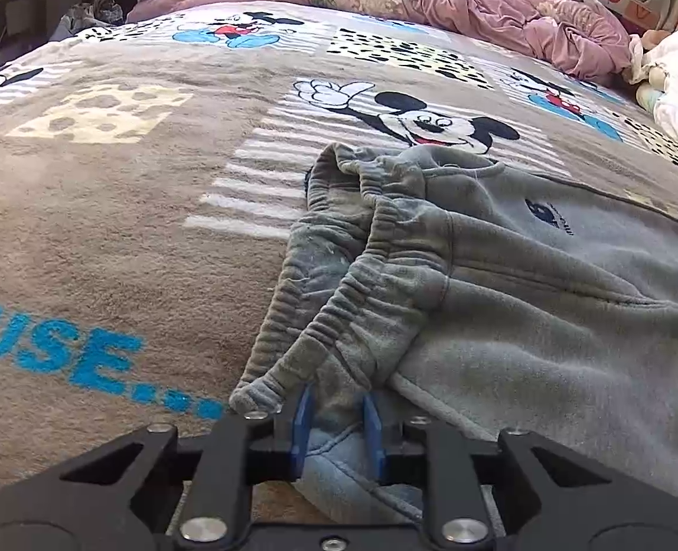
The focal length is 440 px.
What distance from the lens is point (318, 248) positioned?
0.631 ft

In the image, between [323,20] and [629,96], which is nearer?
[323,20]

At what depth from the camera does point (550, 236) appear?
0.891 feet

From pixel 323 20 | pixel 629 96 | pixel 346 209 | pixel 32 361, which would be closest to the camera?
pixel 32 361

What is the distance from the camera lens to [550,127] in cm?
50.5

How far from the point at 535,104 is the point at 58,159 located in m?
0.65

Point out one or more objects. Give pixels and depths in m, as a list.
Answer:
- sweatpants (540, 297): 0.204 m

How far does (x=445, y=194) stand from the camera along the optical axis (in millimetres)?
240

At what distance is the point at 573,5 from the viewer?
1153mm

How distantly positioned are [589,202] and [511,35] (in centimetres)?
112.5

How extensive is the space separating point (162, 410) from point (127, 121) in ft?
0.93

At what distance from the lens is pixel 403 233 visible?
205 millimetres

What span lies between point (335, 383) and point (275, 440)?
5.4 cm

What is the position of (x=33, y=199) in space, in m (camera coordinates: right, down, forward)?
(-0.188, -0.050, 0.222)

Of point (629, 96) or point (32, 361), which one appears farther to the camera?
point (629, 96)

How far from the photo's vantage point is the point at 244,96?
1.287 ft

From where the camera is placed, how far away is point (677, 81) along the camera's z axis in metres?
0.87

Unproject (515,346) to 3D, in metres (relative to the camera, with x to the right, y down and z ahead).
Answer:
(0.074, 0.029, 0.173)
